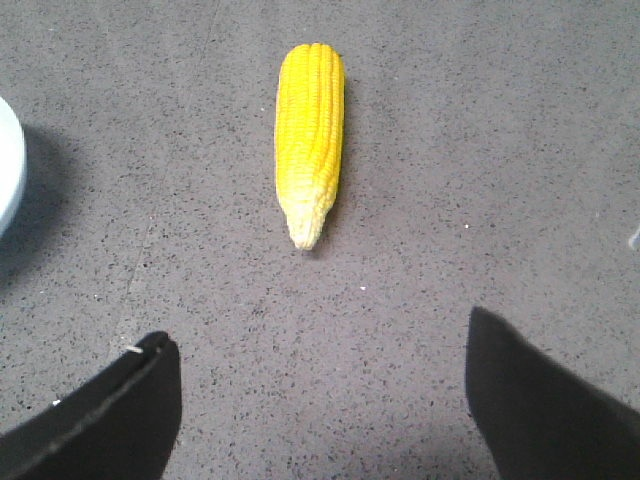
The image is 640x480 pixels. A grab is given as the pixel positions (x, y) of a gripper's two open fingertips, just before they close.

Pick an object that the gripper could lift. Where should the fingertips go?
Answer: [[262, 149], [356, 149]]

